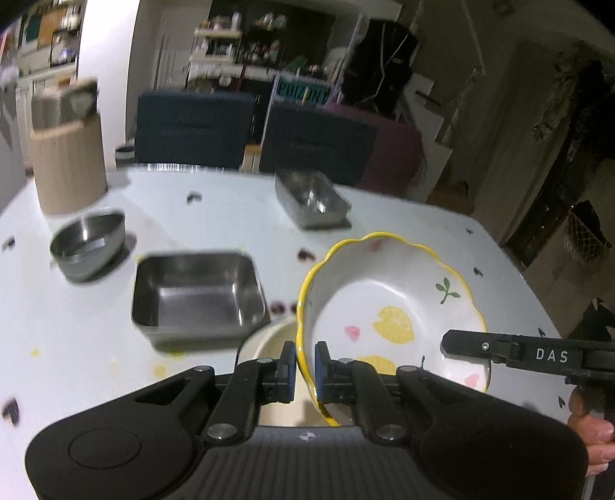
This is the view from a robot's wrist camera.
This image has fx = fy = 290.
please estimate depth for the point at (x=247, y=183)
Close to 0.547 m.
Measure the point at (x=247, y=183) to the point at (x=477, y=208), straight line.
Around 2.960 m.
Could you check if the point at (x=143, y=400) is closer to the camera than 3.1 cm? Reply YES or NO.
NO
